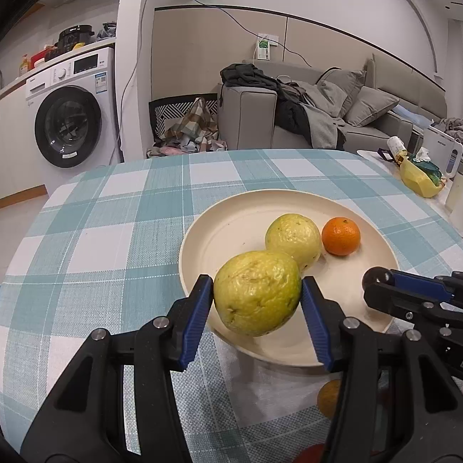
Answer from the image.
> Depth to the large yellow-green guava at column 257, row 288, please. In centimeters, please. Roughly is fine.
10 cm
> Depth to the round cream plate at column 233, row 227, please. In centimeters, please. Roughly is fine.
23 cm
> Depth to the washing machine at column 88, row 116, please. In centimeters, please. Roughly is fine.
77 cm
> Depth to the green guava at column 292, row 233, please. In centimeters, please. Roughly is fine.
17 cm
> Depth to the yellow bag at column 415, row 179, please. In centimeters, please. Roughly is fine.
54 cm
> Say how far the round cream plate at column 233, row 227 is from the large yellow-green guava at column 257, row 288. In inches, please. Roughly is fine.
5 in
